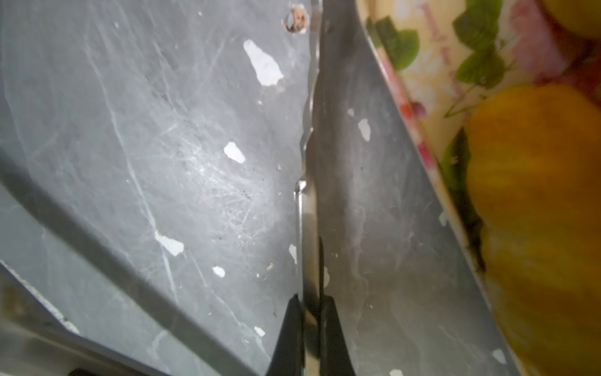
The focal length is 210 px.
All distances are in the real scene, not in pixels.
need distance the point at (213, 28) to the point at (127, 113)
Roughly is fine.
It's about 2 inches.
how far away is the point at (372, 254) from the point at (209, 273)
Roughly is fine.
They're about 3 inches apart.
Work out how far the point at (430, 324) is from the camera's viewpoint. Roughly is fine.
About 4 inches from the camera.
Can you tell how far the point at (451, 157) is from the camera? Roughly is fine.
Maybe 4 inches.
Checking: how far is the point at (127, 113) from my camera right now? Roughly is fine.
It's about 4 inches away.
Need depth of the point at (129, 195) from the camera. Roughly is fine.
Looks like 4 inches.
